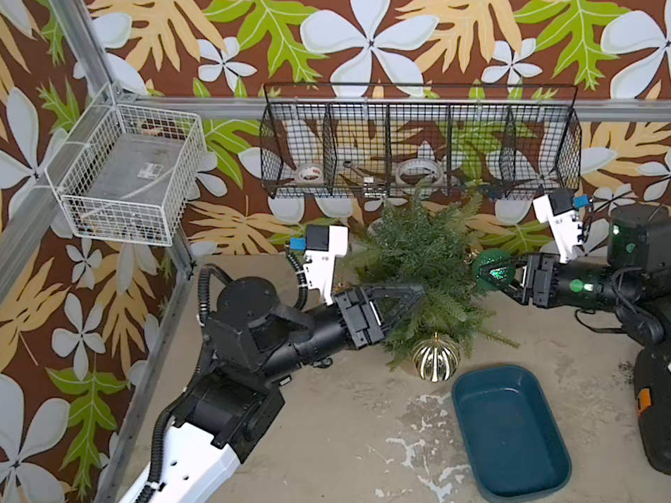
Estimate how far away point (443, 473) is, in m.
0.910
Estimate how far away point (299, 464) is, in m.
0.917
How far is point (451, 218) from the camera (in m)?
0.808
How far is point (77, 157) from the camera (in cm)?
81.0
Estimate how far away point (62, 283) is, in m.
0.828
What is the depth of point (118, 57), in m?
0.897
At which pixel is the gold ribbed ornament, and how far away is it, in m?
(435, 359), 0.754 m
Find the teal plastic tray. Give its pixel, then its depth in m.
(513, 440), 0.947 m
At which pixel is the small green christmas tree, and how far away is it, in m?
(418, 232), 0.794 m
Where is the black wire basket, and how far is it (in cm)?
(391, 139), 99.0 cm
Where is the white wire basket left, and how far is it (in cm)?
(122, 169), 87.6 cm
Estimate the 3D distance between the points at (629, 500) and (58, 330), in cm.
97.9
